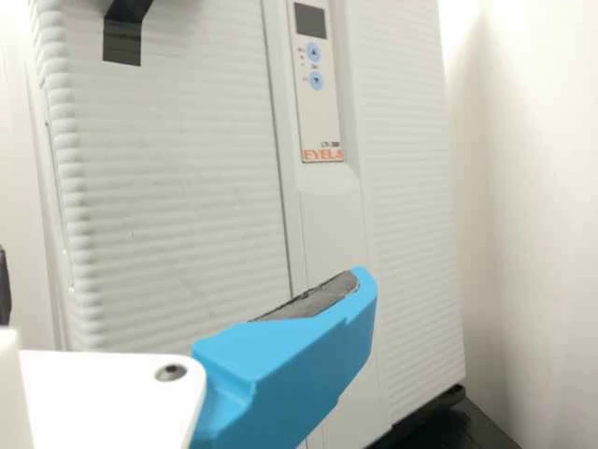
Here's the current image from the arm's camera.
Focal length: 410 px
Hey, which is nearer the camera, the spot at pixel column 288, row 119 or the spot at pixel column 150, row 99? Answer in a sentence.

Measured from the camera, the closer of the spot at pixel column 288, row 119 and the spot at pixel column 150, row 99 is the spot at pixel column 150, row 99.

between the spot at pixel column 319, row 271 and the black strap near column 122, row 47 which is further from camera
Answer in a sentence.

Of the spot at pixel column 319, row 271 and the black strap near column 122, row 47, the more remote from the camera is the spot at pixel column 319, row 271.

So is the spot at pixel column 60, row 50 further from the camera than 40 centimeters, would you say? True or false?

false

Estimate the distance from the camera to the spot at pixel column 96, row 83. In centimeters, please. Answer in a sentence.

Seen from the camera, the spot at pixel column 96, row 83 lies at a depth of 17.0 centimeters.

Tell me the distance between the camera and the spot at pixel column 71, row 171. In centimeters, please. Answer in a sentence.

The distance between the lens and the spot at pixel column 71, row 171 is 16.5 centimeters.

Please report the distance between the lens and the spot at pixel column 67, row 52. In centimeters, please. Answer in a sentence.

The spot at pixel column 67, row 52 has a depth from the camera of 16.4 centimeters.

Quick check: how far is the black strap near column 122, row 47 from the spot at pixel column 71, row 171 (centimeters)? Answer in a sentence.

The Euclidean distance from the black strap near column 122, row 47 to the spot at pixel column 71, row 171 measures 5.7 centimeters.

